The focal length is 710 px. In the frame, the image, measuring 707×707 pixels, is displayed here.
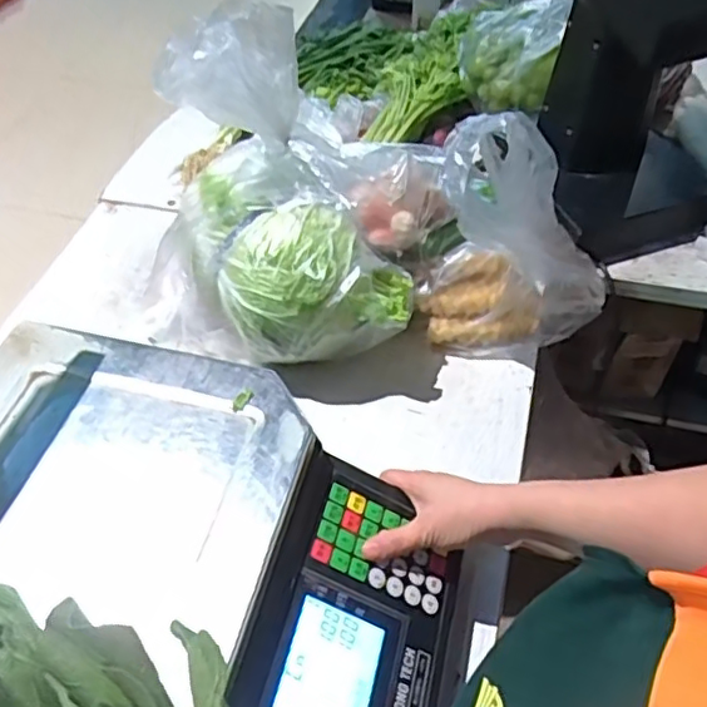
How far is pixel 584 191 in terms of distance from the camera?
87.2 cm

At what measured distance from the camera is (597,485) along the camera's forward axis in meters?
0.496

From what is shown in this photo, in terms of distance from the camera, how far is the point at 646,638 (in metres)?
0.252

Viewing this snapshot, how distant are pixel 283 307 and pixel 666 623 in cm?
48.2

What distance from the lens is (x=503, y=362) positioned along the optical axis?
786 mm

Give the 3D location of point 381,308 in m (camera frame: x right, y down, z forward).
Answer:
(0.027, -0.043, 0.680)

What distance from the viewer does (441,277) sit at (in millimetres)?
773

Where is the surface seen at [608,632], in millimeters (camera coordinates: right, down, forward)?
(97, 106, 268)

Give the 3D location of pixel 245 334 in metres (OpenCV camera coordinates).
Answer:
(-0.109, -0.019, 0.709)

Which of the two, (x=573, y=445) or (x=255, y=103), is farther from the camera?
(x=573, y=445)

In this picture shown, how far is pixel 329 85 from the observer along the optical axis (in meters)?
1.072

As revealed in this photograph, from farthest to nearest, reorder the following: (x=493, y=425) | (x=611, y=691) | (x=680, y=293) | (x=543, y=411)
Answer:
(x=543, y=411)
(x=680, y=293)
(x=493, y=425)
(x=611, y=691)

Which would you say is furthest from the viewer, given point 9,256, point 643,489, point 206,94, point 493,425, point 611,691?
point 9,256

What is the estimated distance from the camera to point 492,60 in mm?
926

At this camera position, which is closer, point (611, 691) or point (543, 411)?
point (611, 691)

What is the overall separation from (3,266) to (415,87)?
4.337 feet

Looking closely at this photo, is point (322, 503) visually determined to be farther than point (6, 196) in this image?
No

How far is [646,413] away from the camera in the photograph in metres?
1.165

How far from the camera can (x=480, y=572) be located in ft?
2.055

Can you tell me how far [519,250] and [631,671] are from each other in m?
0.500

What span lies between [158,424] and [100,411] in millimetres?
53

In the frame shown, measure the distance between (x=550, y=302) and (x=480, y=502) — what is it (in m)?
0.336

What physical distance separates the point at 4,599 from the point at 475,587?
0.410 m
